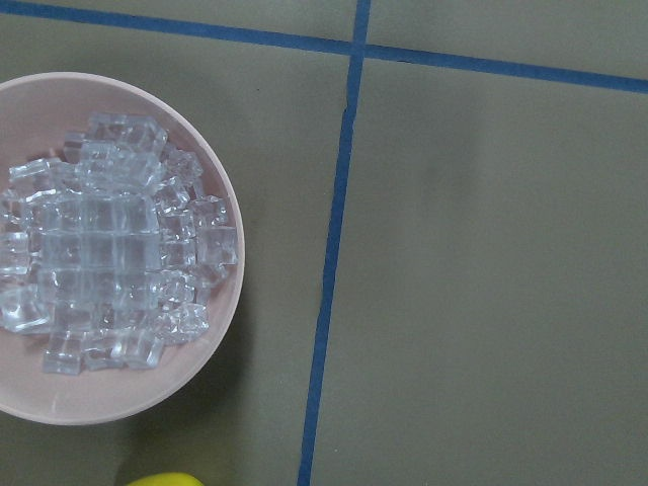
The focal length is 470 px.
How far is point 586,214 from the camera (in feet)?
1.194

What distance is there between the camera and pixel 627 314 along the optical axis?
369mm

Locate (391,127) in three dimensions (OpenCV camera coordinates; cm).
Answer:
(5.1, -8.8, 36.0)

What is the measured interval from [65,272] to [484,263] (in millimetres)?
299

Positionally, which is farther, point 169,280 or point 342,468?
point 342,468

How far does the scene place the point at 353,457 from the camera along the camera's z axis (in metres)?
0.374

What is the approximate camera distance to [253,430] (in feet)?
1.219

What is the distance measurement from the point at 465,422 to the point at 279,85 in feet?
0.990

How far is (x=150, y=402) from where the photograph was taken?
0.889 feet

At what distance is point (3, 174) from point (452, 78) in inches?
12.77

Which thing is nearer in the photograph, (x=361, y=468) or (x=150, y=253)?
(x=150, y=253)

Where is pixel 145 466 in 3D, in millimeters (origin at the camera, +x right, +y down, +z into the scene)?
(-143, 179, 372)

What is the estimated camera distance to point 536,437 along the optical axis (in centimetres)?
37.4

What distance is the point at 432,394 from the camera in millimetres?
371

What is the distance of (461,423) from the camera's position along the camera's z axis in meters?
0.373

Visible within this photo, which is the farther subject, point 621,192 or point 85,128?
point 621,192

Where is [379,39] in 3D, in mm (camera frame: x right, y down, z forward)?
(41, -153, 356)

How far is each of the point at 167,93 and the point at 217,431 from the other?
26.7 cm

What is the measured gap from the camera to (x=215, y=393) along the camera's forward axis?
1.213 feet

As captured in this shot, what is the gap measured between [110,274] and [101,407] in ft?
0.266

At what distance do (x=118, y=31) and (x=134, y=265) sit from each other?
185mm
